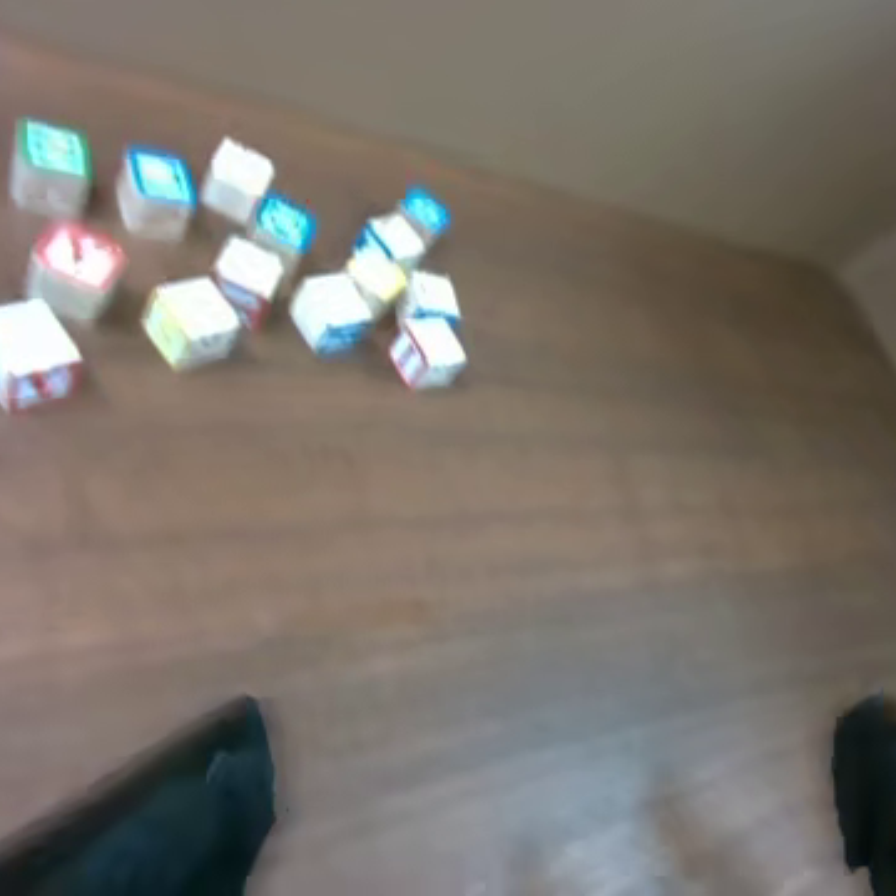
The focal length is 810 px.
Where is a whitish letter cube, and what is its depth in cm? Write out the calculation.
Pixel: (21, 347)
Opposite edges: (10, 304), (37, 405)
Size in the image = √((37 − 10)² + (405 − 304)²) = 105 px
Real size ≈ 4.4 cm
Distance from the camera = focal length × real size / size in the image = 810 × 4.4 / 105 = 33.9 cm
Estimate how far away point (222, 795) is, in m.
0.093
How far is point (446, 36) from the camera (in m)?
0.562
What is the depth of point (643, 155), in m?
0.738
